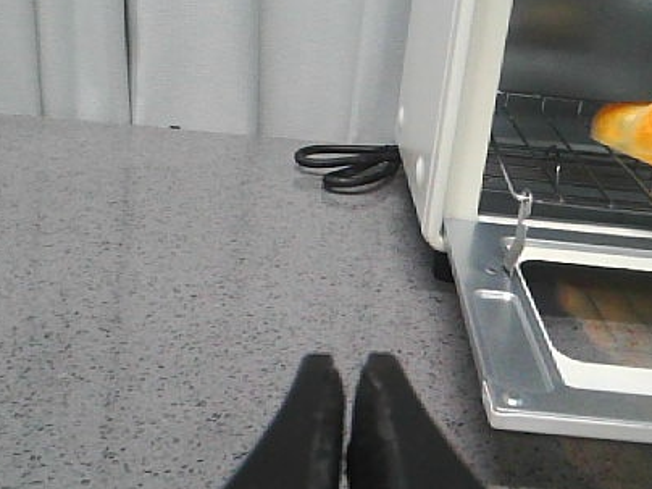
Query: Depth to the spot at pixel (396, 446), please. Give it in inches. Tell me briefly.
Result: The spot at pixel (396, 446) appears at a camera distance of 3.4 inches.
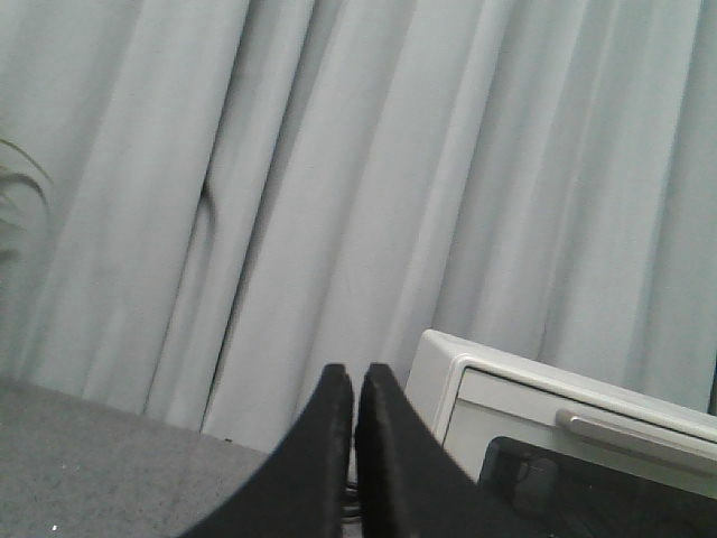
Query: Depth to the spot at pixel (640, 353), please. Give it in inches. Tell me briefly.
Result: The spot at pixel (640, 353) appears at a camera distance of 28.2 inches.
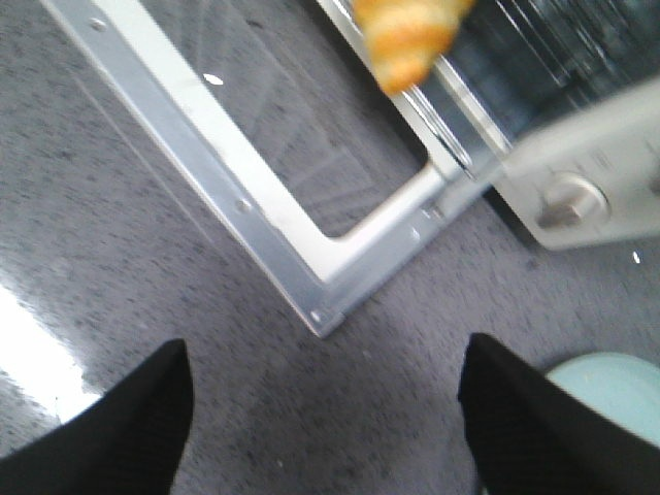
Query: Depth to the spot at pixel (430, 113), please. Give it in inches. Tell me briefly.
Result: The spot at pixel (430, 113) appears at a camera distance of 12.2 inches.
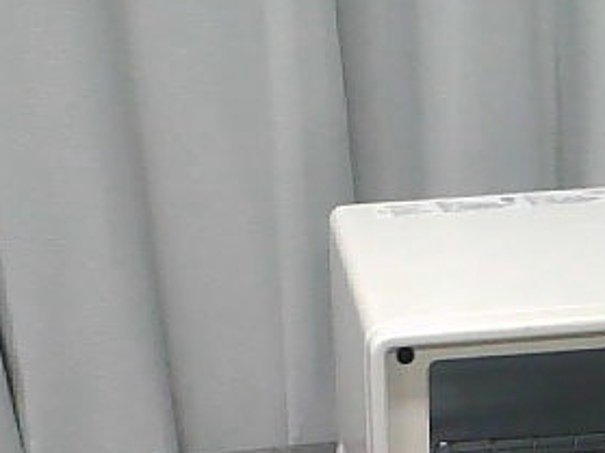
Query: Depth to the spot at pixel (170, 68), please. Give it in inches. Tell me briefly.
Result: The spot at pixel (170, 68) appears at a camera distance of 27.5 inches.
